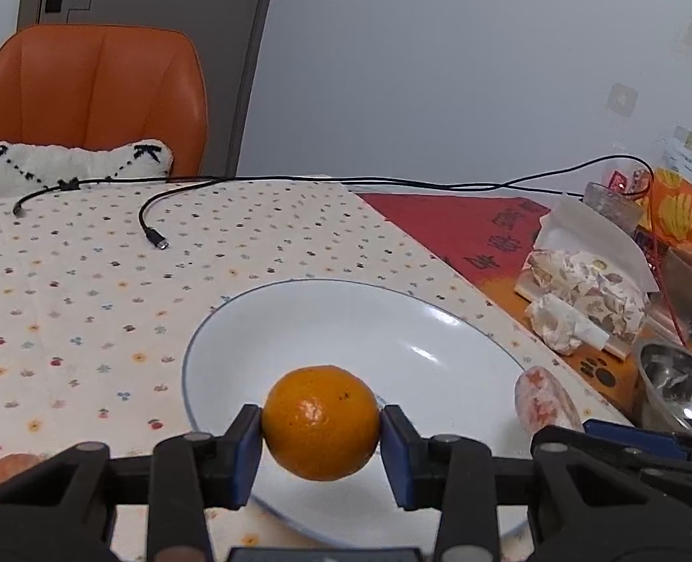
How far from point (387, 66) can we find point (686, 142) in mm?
785

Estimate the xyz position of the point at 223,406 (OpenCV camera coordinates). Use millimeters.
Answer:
(-61, 62, 233)

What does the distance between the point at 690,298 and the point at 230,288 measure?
512 millimetres

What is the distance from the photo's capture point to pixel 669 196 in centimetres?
65.8

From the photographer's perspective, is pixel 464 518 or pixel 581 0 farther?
pixel 581 0

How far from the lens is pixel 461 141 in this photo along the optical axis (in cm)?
106.3

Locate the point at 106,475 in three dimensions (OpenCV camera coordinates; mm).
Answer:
(-48, 39, 84)

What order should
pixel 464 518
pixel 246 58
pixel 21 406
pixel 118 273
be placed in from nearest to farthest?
pixel 464 518 → pixel 21 406 → pixel 118 273 → pixel 246 58

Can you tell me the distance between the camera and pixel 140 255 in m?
0.379

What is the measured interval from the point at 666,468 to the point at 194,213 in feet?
1.468

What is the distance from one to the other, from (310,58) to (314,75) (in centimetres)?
6.5

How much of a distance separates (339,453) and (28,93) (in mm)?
896

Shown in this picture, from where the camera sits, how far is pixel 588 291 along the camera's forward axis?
0.439 metres

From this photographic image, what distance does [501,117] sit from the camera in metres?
0.971

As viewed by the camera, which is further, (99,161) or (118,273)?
(99,161)

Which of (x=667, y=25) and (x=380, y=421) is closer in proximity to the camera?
(x=380, y=421)

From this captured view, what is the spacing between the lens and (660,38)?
66.1 centimetres

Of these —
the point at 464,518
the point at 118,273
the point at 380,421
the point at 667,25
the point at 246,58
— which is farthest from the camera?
the point at 246,58

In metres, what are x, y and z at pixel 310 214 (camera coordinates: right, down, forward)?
(-0.039, -0.073, 0.537)

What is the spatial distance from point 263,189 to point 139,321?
0.968ft

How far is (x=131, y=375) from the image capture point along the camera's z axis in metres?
0.261

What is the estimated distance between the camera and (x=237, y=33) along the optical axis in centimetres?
161.6

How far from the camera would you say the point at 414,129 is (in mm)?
1170
